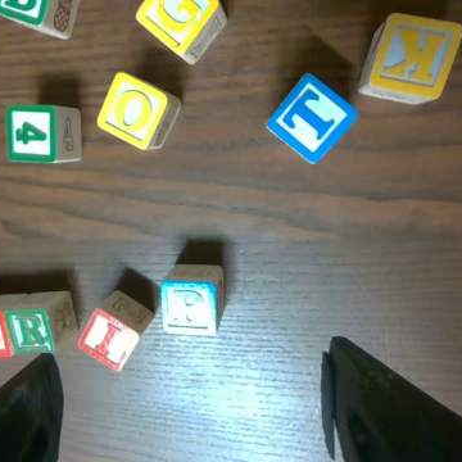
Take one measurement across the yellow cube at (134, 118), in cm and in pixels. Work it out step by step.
Actual size ≈ 3.0 cm
Edges: (124, 140), (151, 86)
Apparent size = √((151 − 124)² + (140 − 86)²) = 60 px
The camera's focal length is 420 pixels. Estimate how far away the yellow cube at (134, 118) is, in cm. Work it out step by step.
Depth = focal length × actual size ÷ apparent size = 420 × 3.0 ÷ 60 = 21.0 cm
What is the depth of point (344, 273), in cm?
23.0
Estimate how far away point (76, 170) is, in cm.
25.4
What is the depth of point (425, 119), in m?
0.20
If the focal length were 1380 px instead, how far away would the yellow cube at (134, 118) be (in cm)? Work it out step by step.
Depth = focal length × actual size ÷ apparent size = 1380 × 3.0 ÷ 60 = 69.0 cm
